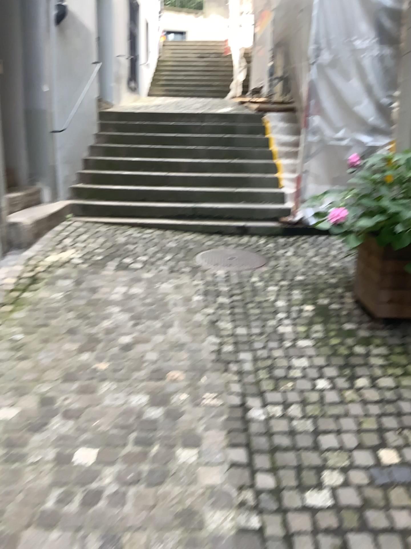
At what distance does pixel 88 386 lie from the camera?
2.40 metres

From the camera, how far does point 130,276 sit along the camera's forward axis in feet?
12.5

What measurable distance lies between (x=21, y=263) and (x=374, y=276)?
2.81 metres

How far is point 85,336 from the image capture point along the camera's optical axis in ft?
9.48

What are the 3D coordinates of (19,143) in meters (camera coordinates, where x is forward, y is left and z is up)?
(3.72, 1.51, 1.01)

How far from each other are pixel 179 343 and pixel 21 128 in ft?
7.47

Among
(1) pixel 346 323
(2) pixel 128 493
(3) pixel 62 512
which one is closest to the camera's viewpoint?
(3) pixel 62 512

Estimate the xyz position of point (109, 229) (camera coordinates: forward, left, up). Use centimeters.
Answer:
(484, 101, 41)

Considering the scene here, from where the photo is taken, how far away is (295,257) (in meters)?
4.33

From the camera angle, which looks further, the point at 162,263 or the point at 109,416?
the point at 162,263

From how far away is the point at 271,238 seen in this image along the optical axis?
489 centimetres

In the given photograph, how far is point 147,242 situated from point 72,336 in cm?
186

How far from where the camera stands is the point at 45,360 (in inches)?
104

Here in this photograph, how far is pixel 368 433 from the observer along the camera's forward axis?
2053 mm

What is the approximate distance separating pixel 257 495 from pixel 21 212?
3.29 m

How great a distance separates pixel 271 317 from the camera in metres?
3.22

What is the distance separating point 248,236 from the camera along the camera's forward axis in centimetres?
495

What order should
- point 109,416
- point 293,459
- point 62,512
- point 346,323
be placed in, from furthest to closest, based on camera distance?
point 346,323 > point 109,416 > point 293,459 > point 62,512

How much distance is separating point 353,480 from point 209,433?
64cm

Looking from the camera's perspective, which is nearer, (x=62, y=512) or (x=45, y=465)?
(x=62, y=512)

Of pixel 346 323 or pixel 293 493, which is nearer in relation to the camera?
pixel 293 493

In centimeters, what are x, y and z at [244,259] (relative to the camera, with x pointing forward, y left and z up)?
(431, -37, 8)

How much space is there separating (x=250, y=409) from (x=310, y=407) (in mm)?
295
